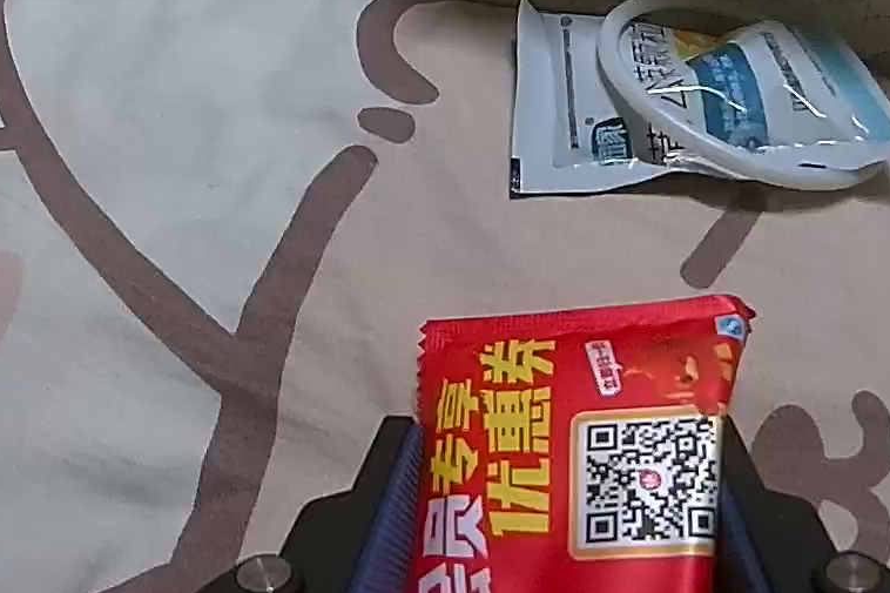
How wide does the hand have to open to take the QR code at [646, 476]? I need it in millimetres. Roughly is fine.
Around 21 millimeters
Is the bedsheet at [52, 263] or is the red coupon sachet at [573, 428] the farther one from the camera?
The bedsheet
